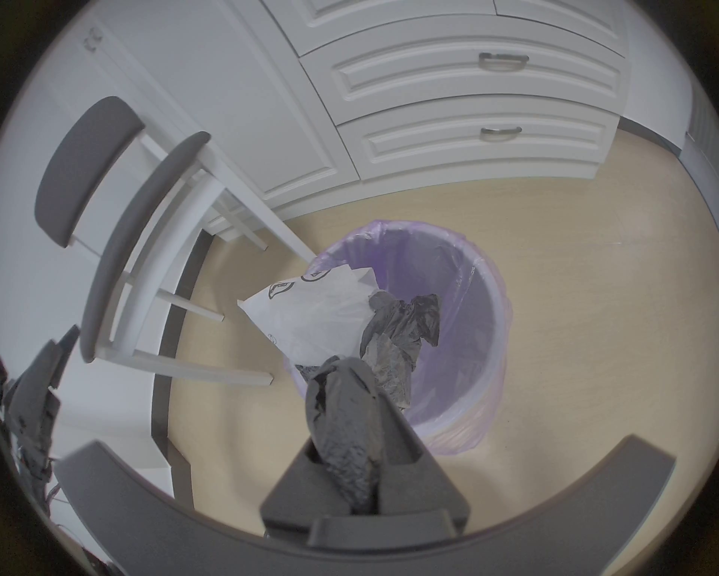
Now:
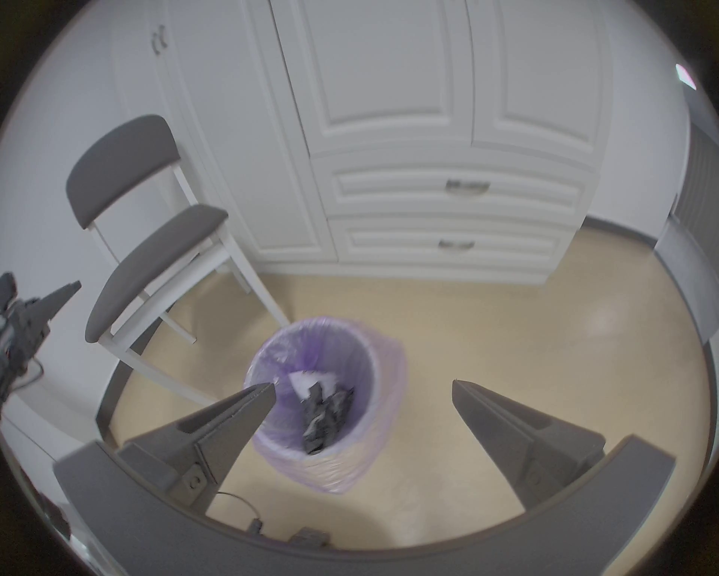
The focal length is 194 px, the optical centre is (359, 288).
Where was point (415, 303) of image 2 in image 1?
[463, 210]
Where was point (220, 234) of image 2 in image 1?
[204, 162]
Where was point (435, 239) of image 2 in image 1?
[475, 128]
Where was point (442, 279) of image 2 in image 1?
[486, 180]
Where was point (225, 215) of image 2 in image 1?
[206, 137]
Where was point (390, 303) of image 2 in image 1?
[434, 215]
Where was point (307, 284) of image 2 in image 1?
[328, 219]
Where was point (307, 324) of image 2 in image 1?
[355, 241]
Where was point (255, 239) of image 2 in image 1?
[255, 184]
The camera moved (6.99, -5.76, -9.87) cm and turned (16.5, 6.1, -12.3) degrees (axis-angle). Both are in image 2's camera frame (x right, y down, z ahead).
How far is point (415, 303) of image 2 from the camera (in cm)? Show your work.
Same point in image 1: (463, 210)
Lens distortion: too large to triangulate
Depth by eye ≈ 63.6 cm
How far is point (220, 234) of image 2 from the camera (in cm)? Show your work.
Same point in image 1: (204, 162)
Lens distortion: too large to triangulate
Depth by eye ≈ 32.5 cm
